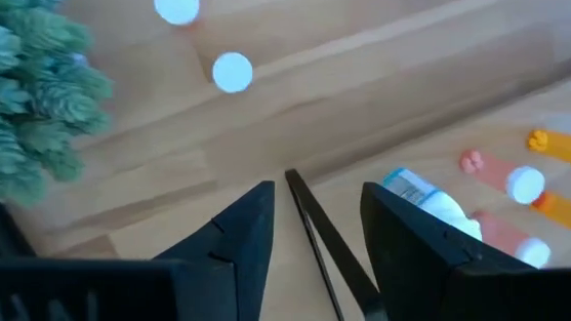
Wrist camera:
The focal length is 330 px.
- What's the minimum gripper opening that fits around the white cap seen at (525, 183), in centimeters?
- Roughly 2.8 cm
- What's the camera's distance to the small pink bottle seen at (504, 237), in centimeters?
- Roughly 29.1 cm
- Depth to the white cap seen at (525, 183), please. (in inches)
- Roughly 9.5 in
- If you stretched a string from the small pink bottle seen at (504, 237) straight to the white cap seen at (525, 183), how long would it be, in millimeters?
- Roughly 77 mm
